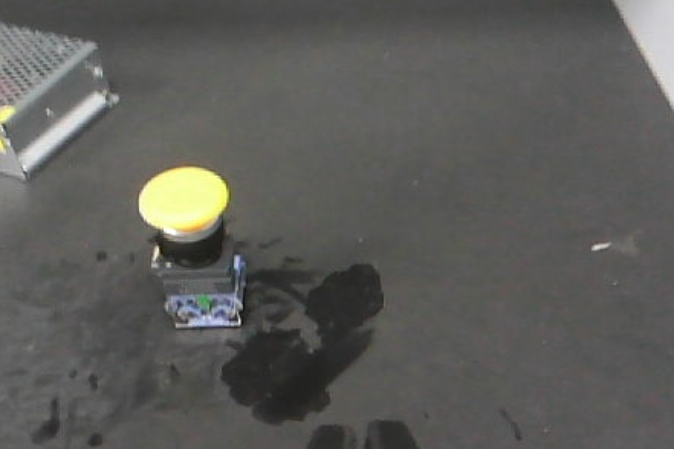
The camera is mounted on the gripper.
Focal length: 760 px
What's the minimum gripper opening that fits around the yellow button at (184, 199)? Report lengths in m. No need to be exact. 0.04 m
